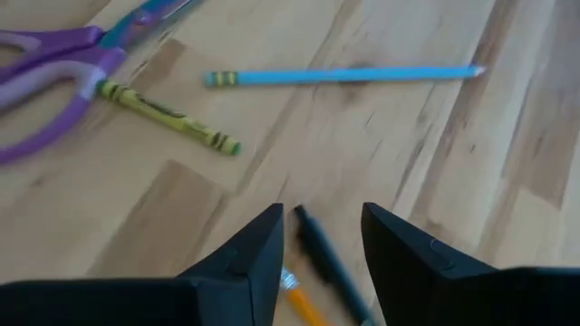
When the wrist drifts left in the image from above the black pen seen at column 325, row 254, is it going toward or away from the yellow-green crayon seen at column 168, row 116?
toward
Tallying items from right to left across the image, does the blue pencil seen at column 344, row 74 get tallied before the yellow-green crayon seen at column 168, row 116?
yes
